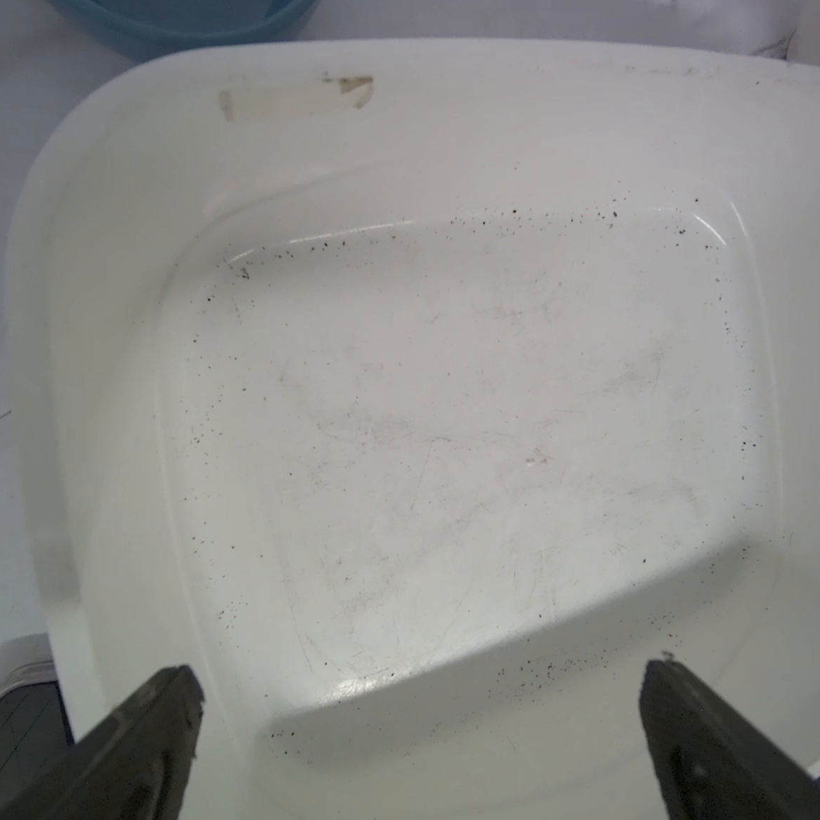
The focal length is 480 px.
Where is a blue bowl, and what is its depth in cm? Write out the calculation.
Pixel: (125, 27)
Edges: (77, 24), (302, 24)
Size in pixels = 302 - 77 = 225 px
Physical size ~ 7.1 cm
Depth = focal length * physical size / size in pixels = 480 * 7.1 / 225 = 15.1 cm
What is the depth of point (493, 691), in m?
0.24
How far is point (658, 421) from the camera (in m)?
0.27
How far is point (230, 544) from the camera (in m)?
0.20
